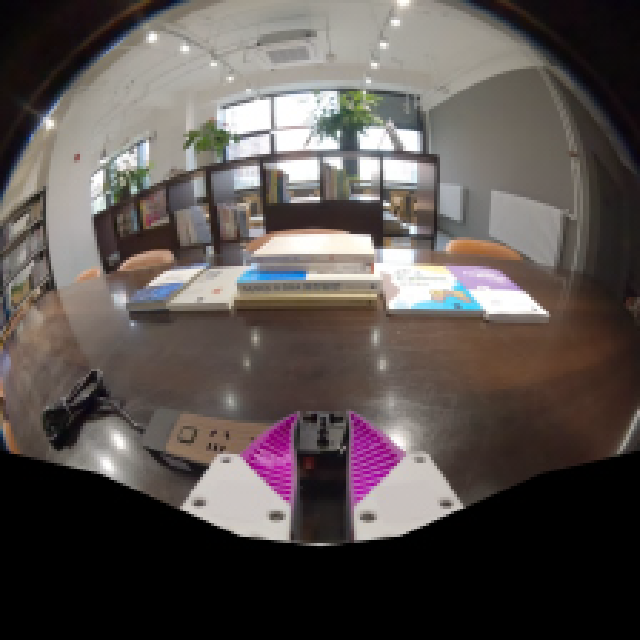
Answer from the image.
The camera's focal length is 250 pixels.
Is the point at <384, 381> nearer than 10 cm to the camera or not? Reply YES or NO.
NO
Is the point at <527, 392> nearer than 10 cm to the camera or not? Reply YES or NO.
NO
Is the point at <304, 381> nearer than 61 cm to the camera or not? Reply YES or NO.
YES
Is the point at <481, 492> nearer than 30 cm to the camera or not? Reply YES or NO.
YES
